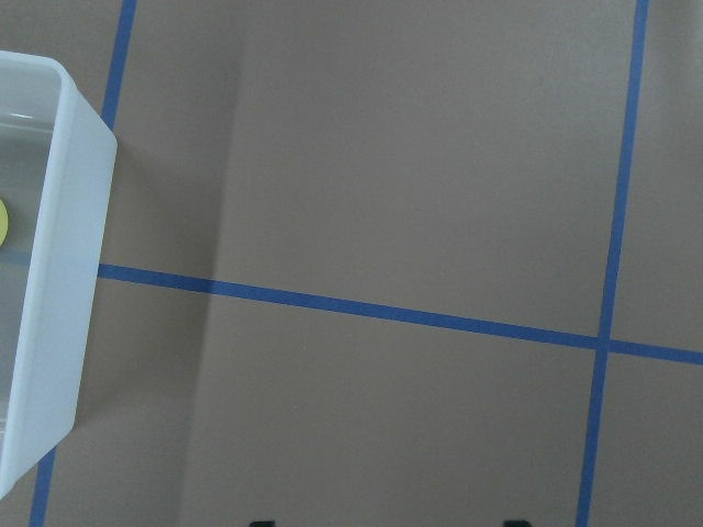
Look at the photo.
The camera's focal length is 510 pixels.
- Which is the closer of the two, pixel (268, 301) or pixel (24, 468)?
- The nearer one is pixel (24, 468).
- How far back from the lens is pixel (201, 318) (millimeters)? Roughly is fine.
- Close to 375 millimetres.
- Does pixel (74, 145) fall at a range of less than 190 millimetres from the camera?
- No.
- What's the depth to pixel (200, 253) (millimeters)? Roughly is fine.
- Approximately 377 millimetres.
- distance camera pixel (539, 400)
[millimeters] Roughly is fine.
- Approximately 398 millimetres.
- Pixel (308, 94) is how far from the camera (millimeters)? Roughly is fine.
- Maybe 389 millimetres.
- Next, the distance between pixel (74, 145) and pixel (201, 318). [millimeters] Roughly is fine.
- Straight line: 144 millimetres.
